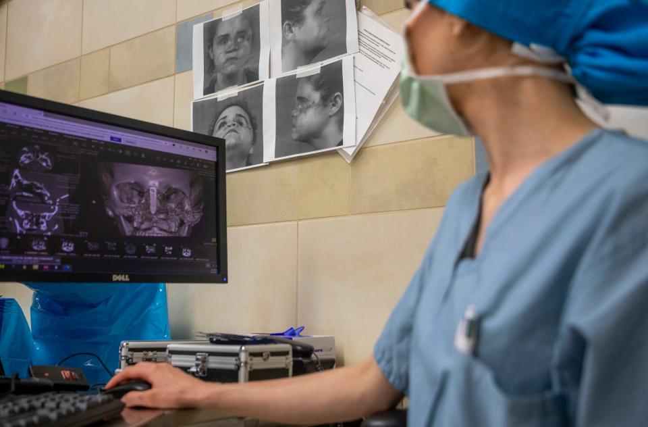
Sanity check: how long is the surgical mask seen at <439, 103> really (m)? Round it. 0.2 metres
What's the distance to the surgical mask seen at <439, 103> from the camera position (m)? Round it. 1.2 metres
